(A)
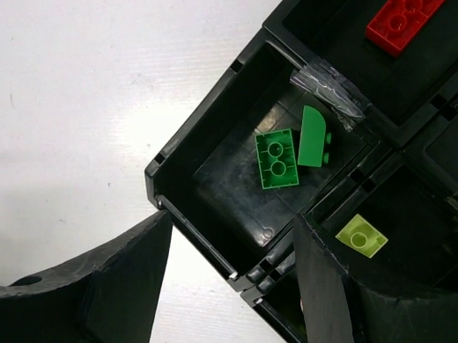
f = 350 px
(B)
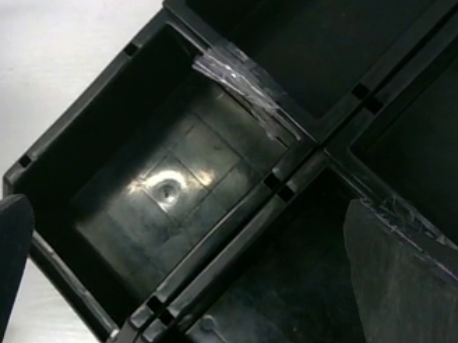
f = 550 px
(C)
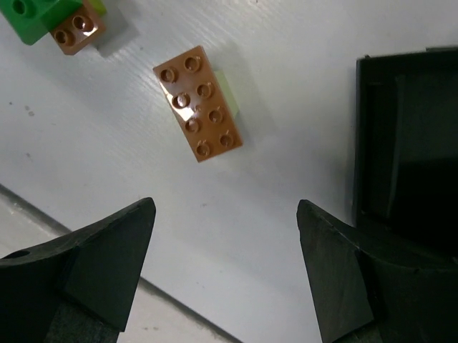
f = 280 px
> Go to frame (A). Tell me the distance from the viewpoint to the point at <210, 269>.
Roughly 13.2 inches from the viewpoint.
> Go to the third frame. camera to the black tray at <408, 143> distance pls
8.0 inches.
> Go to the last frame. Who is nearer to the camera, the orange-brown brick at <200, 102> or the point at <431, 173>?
The orange-brown brick at <200, 102> sits closer.
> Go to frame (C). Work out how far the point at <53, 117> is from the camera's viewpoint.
It's about 9.0 inches away.
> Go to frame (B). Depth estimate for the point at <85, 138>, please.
Depth: 13.1 inches.
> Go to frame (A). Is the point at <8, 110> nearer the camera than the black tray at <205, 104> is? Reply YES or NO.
NO
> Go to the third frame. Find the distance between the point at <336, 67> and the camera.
7.7 inches or so.
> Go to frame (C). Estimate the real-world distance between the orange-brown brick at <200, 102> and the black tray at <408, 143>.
Around 6.0 inches.
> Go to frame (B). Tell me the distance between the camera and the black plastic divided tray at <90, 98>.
The black plastic divided tray at <90, 98> sits about 12.1 inches away.
